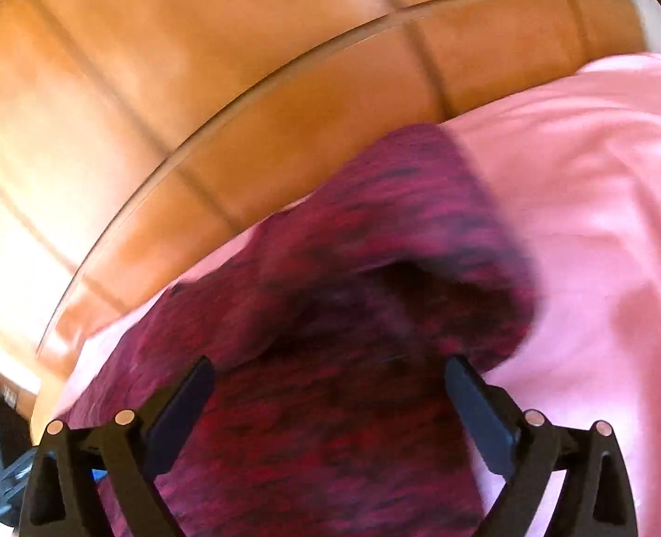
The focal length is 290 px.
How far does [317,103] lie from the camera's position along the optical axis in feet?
1.189

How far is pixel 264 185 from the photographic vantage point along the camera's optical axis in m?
0.438

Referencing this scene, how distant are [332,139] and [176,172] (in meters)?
0.251

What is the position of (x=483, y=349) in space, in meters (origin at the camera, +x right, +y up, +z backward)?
(0.080, -0.042, -0.132)

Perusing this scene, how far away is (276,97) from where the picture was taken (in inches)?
13.76

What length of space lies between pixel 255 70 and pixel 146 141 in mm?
201

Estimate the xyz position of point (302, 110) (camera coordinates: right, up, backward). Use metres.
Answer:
(-0.039, 0.224, -0.368)

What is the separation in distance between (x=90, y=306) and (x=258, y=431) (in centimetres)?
70.5

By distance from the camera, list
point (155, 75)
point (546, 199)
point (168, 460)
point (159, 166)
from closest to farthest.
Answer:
point (168, 460)
point (546, 199)
point (155, 75)
point (159, 166)

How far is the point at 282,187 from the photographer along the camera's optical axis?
0.443m

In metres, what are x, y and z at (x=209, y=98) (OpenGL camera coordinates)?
(-0.170, 0.242, -0.333)

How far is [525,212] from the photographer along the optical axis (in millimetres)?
171

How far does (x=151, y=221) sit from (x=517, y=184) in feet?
1.763

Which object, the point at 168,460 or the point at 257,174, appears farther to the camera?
the point at 257,174

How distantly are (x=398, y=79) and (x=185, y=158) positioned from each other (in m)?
0.340

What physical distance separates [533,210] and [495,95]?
33.4 cm

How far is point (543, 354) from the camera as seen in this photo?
4.39 inches

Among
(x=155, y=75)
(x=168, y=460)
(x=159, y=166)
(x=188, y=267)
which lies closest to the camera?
(x=168, y=460)

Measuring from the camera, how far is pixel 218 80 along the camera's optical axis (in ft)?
1.043

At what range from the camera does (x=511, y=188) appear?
0.196 m

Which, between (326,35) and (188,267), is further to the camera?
(188,267)

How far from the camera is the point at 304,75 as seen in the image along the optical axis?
0.332 metres

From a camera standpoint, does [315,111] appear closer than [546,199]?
No
